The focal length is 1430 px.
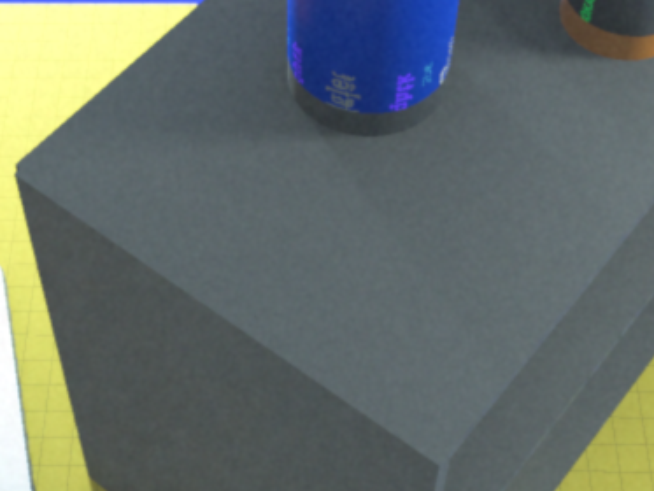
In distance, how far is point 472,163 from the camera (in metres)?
0.591

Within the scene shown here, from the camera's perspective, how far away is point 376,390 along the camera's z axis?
1.733 ft

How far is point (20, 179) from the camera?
0.581 meters

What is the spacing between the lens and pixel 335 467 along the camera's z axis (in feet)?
1.875

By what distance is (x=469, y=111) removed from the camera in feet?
1.991

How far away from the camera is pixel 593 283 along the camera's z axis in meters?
0.722
